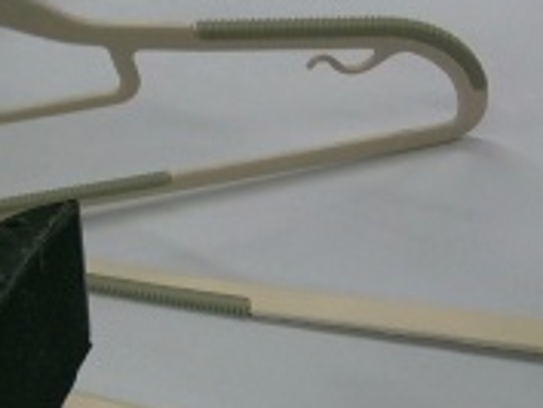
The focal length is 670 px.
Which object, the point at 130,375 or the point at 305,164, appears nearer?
the point at 130,375

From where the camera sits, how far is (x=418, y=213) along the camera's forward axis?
0.258 m

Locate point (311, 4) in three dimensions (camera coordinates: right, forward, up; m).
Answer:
(0.023, 0.393, 0.118)

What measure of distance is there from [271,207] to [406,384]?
0.317ft

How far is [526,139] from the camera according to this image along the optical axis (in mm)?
278

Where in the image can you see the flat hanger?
(314,314)

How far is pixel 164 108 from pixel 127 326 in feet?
0.445

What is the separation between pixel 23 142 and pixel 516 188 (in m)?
0.235

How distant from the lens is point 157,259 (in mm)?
262

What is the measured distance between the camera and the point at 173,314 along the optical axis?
9.49 inches

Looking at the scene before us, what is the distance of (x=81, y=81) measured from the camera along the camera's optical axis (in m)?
0.372

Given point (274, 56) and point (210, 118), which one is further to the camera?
point (274, 56)

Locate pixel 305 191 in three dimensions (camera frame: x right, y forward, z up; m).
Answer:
(0.014, 0.277, 0.005)

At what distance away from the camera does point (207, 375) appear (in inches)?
8.65

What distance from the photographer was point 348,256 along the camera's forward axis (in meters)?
0.248

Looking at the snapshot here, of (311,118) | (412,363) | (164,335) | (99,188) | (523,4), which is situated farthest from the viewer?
(523,4)

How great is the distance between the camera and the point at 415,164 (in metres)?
0.278

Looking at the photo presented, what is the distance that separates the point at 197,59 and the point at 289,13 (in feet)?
0.208
